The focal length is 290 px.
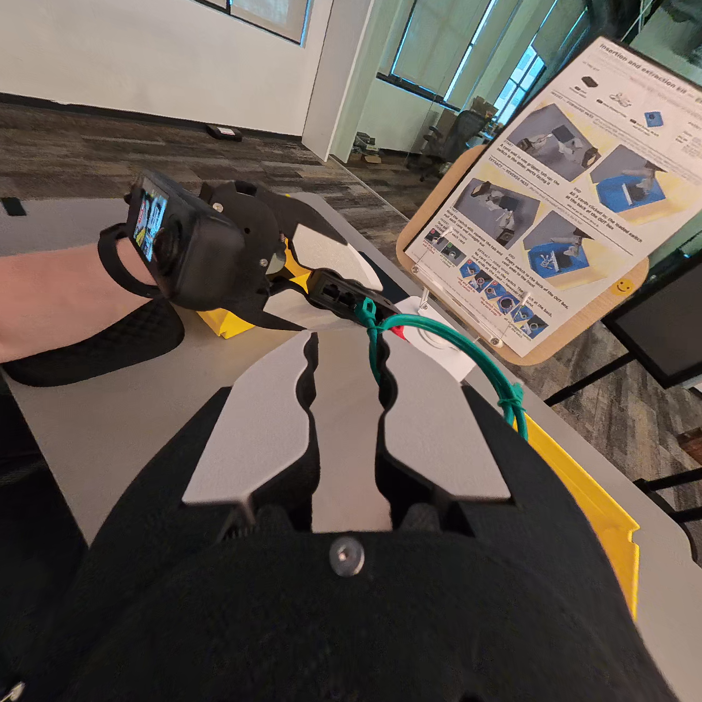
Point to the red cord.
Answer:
[397,330]

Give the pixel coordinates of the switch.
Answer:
[338,294]

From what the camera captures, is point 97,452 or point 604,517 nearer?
point 97,452

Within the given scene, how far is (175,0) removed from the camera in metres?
1.941

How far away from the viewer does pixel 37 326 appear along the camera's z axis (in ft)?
0.986

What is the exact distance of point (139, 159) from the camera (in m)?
1.909

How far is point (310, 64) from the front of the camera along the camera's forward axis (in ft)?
9.154

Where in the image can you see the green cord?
[456, 342]

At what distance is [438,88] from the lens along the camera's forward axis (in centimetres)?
429.8

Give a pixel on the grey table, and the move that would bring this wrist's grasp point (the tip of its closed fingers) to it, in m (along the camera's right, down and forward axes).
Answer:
(114, 437), offset (-0.266, 0.104, 0.188)

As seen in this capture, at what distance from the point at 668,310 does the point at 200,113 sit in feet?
10.773

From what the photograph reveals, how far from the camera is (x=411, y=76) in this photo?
3.795 meters

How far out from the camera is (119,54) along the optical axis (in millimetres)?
1929

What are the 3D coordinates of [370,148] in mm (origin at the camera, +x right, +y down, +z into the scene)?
(250, -2538, 3693)

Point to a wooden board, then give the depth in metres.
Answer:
[458,173], 0.510 metres

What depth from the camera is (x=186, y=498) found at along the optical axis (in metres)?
0.063

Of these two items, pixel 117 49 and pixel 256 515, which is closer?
pixel 256 515

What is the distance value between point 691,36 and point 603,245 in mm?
6827

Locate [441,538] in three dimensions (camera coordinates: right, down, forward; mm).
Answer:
(16, 34, 53)

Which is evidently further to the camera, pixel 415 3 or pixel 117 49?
pixel 415 3

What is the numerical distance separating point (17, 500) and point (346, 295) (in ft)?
1.430

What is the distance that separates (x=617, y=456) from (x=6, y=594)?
2.632 m
